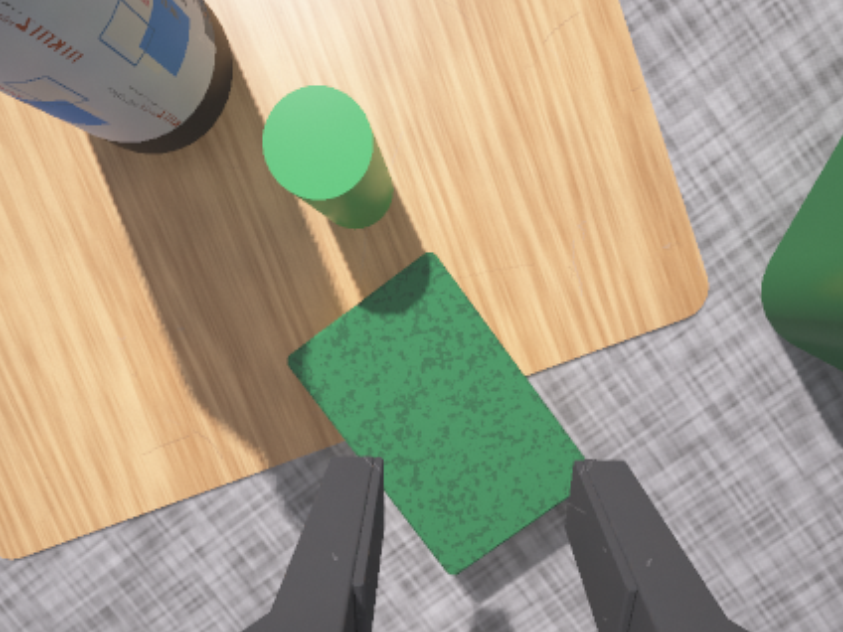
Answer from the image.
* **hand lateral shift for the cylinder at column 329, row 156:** 3.5 centimetres to the left.
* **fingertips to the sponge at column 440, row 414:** 5.9 centimetres.
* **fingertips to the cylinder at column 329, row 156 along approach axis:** 4.6 centimetres.
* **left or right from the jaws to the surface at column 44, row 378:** Left.
